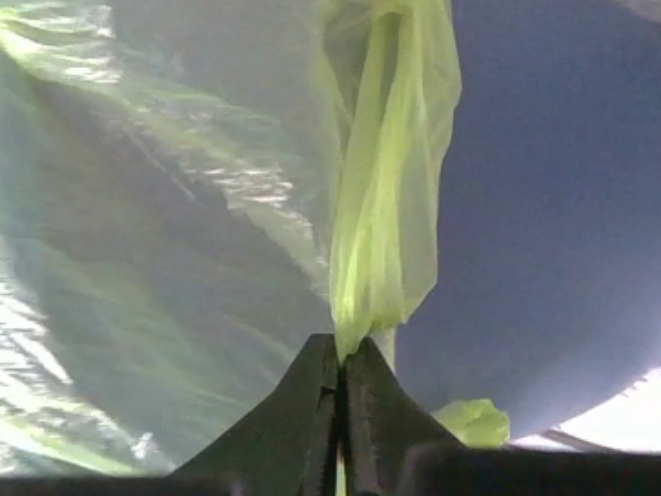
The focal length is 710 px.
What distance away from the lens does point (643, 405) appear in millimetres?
329

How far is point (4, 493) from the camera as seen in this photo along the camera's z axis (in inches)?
1.34

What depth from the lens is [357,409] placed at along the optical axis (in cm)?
9.9

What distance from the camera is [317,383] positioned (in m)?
0.110

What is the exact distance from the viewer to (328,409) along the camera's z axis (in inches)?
3.94

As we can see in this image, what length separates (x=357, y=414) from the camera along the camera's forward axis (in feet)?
0.319
